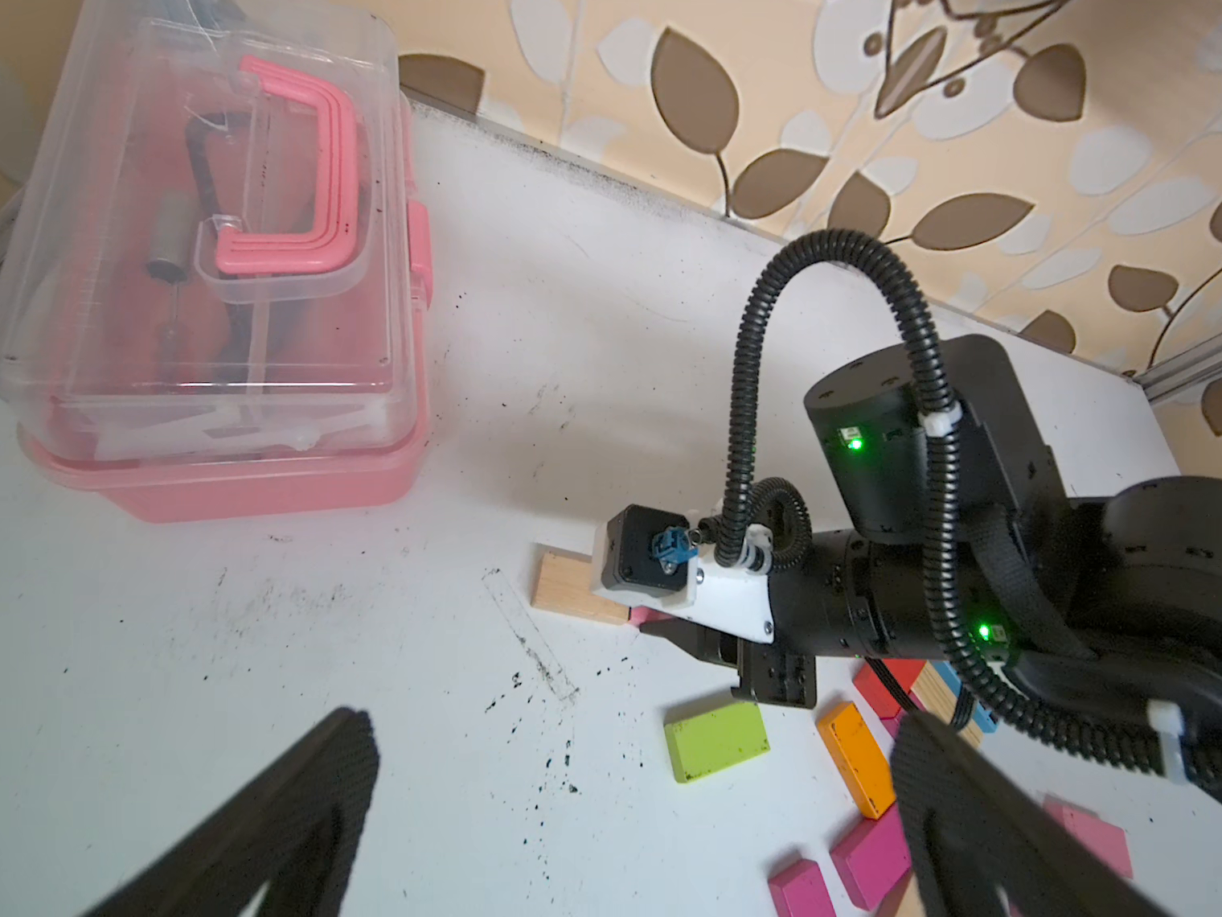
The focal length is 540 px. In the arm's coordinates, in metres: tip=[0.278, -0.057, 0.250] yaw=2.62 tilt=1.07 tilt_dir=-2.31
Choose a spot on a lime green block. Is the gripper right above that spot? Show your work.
Lime green block: pixel (716, 741)
Where the gripper would land: (471, 772)
Error right in the picture ≈ 0.138 m
Error up in the picture ≈ 0.016 m
Picture right, in the arm's axes = (cos(yaw), sin(yaw)) = (cos(2.62), sin(2.62)) = (-0.867, 0.498)
Picture up, in the arm's axes = (-sin(yaw), cos(yaw)) = (-0.498, -0.867)
Move = error right × picture right + error up × picture up = 0.138 × (-0.867, 0.498) + 0.016 × (-0.498, -0.867) = (-0.128, 0.055) m
Target = tip + move = (0.278, -0.057) + (-0.128, 0.055) = (0.150, -0.002) m
Distance to move = √((-0.128)² + 0.055²) = 0.139 m
Lined up (within 0.02 m)? 0.139 ≥ 0.02, so no
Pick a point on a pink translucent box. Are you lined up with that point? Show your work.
Pink translucent box: pixel (218, 286)
Where the gripper would land: (471, 772)
Error right in the picture ≈ -0.145 m
Error up in the picture ≈ 0.161 m
Picture right, in the arm's axes = (cos(yaw), sin(yaw)) = (cos(2.62), sin(2.62)) = (-0.867, 0.498)
Picture up, in the arm's axes = (-sin(yaw), cos(yaw)) = (-0.498, -0.867)
Move = error right × picture right + error up × picture up = -0.145 × (-0.867, 0.498) + 0.161 × (-0.498, -0.867) = (0.046, -0.212) m
Target = tip + move = (0.278, -0.057) + (0.046, -0.212) = (0.324, -0.269) m
Distance to move = √(0.046² + (-0.212)²) = 0.217 m
Lined up (within 0.02 m)? 0.217 ≥ 0.02, so no
